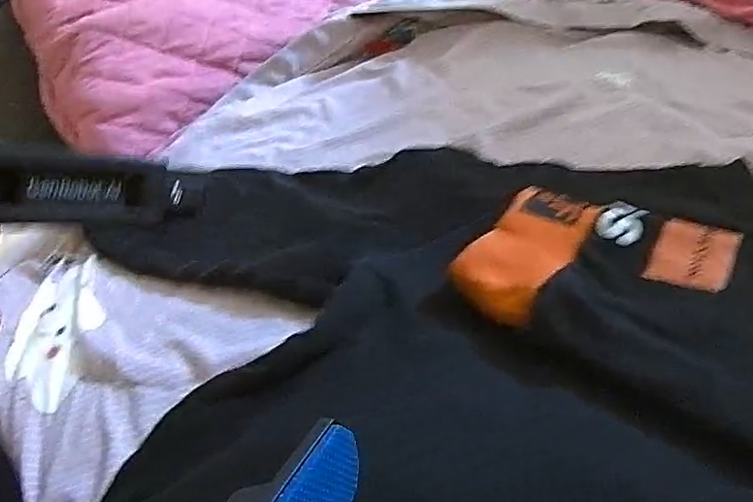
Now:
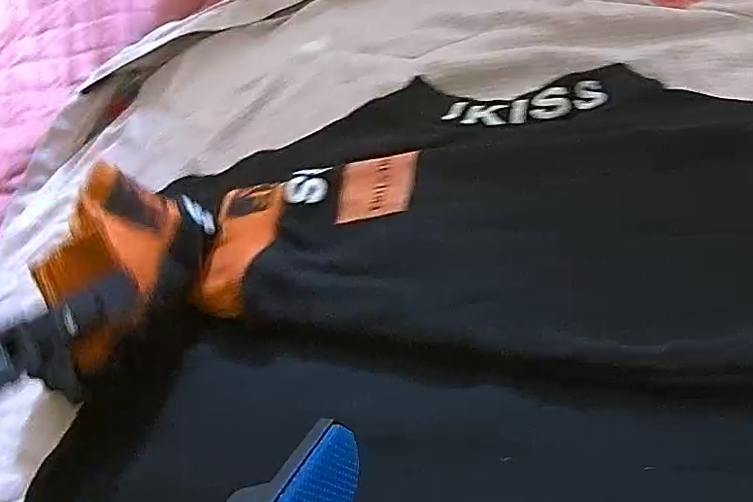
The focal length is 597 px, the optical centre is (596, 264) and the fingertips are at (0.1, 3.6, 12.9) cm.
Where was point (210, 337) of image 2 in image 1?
[469, 330]
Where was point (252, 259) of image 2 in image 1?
[551, 274]
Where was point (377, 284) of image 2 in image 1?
[685, 356]
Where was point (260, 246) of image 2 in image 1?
[558, 263]
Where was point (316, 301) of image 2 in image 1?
[618, 348]
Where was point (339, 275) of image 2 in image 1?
[645, 331]
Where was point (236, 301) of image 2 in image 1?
[521, 309]
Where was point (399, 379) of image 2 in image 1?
[694, 462]
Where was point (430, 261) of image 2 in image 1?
[737, 354]
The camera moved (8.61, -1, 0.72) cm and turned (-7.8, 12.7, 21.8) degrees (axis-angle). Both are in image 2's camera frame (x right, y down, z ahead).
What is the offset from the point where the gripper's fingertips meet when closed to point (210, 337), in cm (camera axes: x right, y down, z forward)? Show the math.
Same point in image 1: (469, 330)
Lens distortion: too large to triangulate
Depth ≈ 25.0 cm
Right of the camera ≈ -19.2 cm
Down from the camera ≈ 3.7 cm
From the fingertips = (right, down, depth) - fingertips = (-19.2, 3.7, 25.0) - (0.1, 3.6, 12.9) = (-19.3, 0.1, 12.1) cm
Would the fingertips close on that exact spot? no
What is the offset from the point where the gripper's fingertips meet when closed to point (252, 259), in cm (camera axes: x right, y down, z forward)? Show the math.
Same point in image 1: (551, 274)
Lens distortion: too large to triangulate
Depth ≈ 26.2 cm
Right of the camera ≈ -17.2 cm
Down from the camera ≈ -0.2 cm
From the fingertips = (right, down, depth) - fingertips = (-17.2, -0.2, 26.2) - (0.1, 3.6, 12.9) = (-17.3, -3.8, 13.3) cm
Would the fingertips close on that exact spot? no
